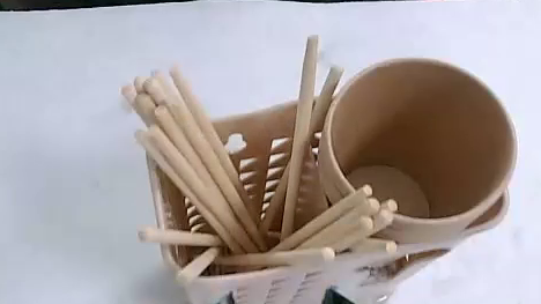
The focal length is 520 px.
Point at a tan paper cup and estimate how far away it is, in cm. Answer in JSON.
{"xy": [416, 130], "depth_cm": 25.0}
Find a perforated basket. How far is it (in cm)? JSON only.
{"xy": [278, 295], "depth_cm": 26.2}
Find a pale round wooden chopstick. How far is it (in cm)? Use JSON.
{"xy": [198, 241], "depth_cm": 23.1}
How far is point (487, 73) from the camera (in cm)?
45.1
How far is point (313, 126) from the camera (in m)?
0.232
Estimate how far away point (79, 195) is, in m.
0.383
